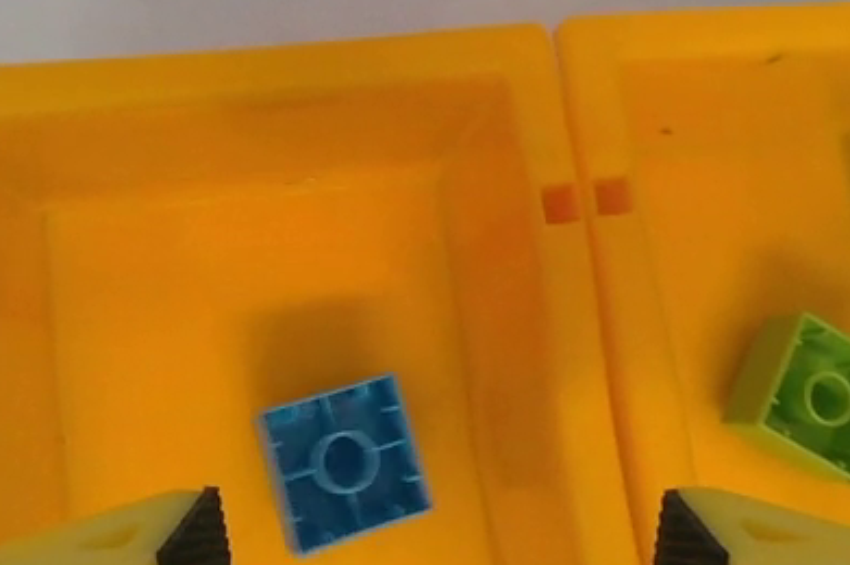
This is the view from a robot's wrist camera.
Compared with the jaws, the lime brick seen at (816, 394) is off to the right.
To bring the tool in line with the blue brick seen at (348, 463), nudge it left.
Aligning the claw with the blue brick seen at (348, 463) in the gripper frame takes 19 mm to the left and 59 mm down.
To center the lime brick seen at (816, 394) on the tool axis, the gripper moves 95 mm to the right and 60 mm down.
